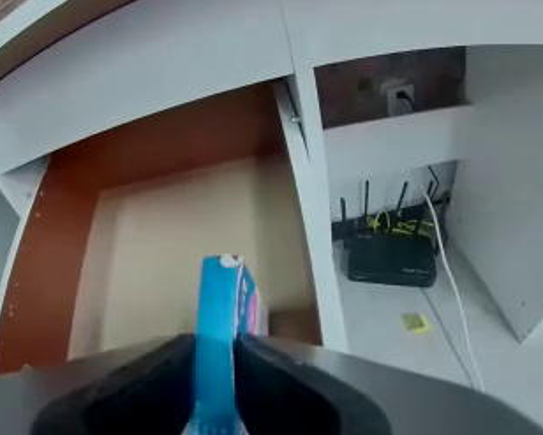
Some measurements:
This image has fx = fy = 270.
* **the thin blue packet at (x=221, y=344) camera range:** 4 in
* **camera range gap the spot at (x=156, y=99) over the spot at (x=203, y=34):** 1 in
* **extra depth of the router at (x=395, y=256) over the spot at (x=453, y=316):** 6 in
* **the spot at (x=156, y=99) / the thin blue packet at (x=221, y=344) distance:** 6 in
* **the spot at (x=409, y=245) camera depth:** 32 in
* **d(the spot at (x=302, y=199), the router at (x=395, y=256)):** 28 in
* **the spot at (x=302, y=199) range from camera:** 7 in
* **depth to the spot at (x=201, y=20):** 5 in
